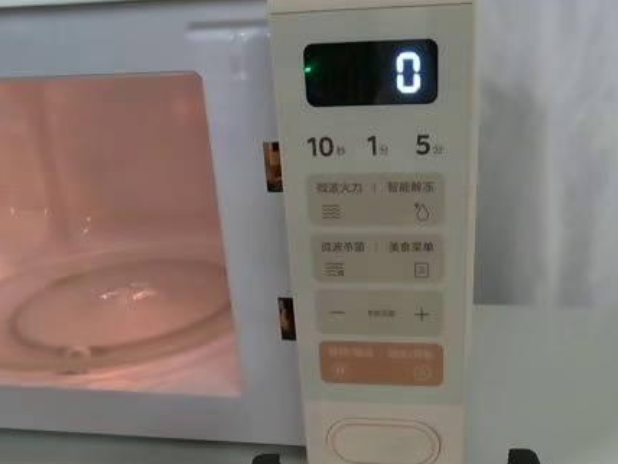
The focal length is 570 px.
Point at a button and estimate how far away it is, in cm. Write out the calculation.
Location: (360, 441)
Edges: (327, 438), (440, 446)
Apparent span = sqrt((440 - 327)^2 + (446 - 438)^2) = 113 px
Actual span ≈ 5.7 cm
Depth = focal length * actual span / apparent span = 570 * 5.7 / 113 = 28.8 cm
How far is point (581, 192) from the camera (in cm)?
58.4
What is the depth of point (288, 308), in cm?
27.5
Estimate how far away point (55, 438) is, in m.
0.363
